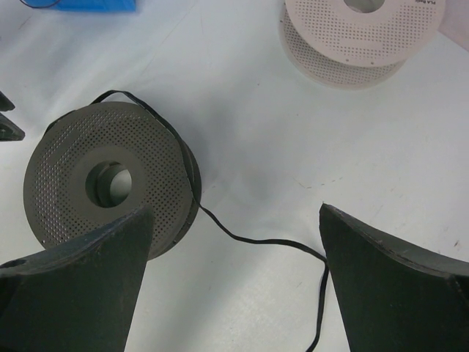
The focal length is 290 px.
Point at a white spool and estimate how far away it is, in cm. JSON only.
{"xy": [350, 33], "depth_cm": 35.1}
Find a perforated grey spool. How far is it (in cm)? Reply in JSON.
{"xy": [116, 132], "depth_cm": 33.7}
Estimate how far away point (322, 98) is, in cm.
40.7
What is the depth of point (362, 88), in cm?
40.7
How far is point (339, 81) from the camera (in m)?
0.407
